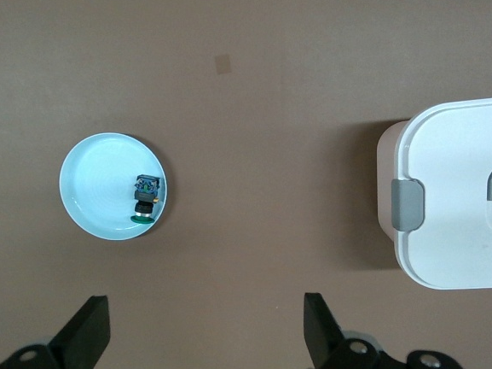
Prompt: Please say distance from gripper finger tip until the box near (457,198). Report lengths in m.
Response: 0.388m.

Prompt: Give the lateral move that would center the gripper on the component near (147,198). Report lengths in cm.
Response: 12.5cm left.

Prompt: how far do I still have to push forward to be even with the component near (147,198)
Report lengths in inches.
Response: 15.1in.

